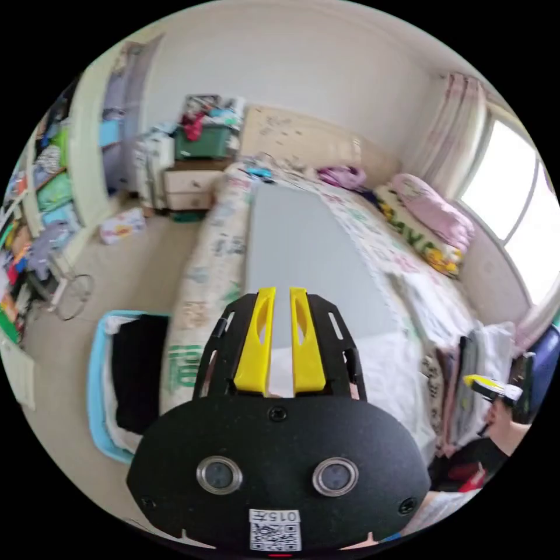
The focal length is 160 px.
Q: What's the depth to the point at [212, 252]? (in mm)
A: The point at [212, 252] sits about 399 mm away.
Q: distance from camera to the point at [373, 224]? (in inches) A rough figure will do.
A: I'd say 30 in.
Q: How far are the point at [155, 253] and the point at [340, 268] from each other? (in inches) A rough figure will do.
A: Best guess: 37 in.
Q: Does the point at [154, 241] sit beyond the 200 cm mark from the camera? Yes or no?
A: no
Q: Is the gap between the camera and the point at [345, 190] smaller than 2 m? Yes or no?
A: yes
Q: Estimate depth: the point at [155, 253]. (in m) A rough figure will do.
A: I'd say 0.76 m.
